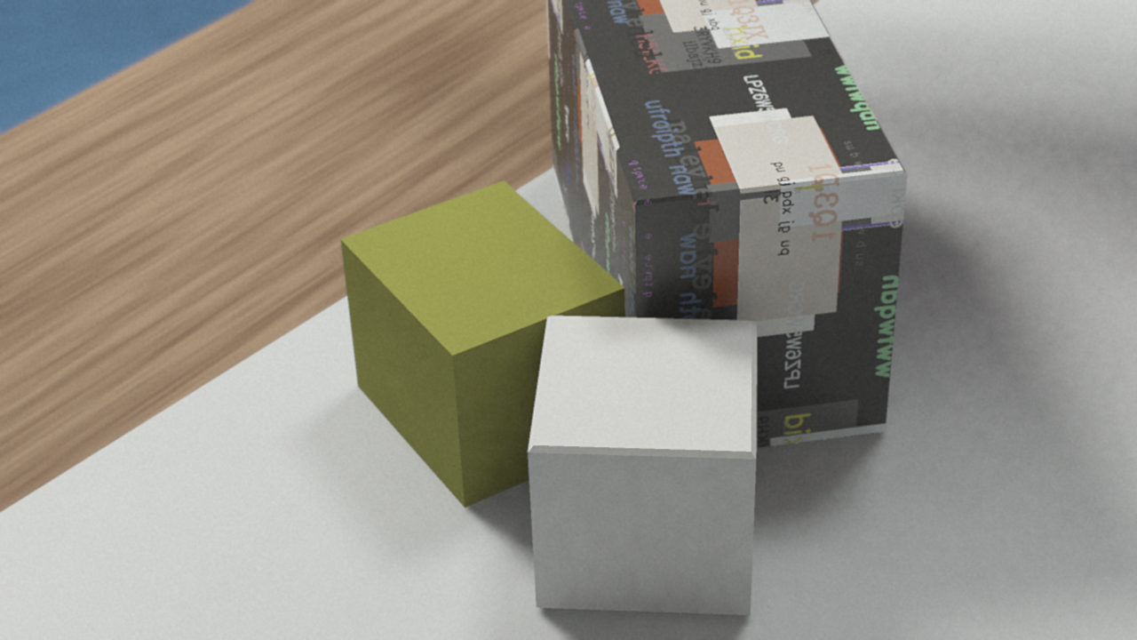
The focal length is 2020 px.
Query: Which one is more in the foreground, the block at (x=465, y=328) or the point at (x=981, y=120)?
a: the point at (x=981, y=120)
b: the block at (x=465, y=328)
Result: b
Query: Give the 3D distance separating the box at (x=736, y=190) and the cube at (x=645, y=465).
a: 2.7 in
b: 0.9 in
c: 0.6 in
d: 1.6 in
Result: a
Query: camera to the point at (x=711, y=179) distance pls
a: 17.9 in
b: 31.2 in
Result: a
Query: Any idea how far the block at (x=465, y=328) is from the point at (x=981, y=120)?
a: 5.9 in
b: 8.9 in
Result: b
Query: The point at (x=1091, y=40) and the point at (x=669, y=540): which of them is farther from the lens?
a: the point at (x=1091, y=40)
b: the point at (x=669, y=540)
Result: a
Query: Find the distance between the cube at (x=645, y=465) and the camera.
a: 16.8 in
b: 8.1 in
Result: a
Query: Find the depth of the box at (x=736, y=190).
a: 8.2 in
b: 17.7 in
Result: b
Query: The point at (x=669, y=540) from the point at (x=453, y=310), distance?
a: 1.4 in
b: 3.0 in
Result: b
